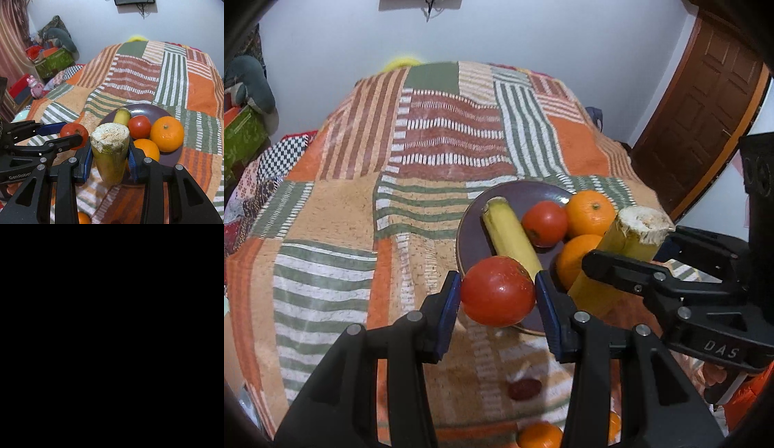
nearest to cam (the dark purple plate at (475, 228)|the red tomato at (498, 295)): red tomato
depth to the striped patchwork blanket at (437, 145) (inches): 11.7
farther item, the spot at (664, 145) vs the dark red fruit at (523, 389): spot at (664, 145)
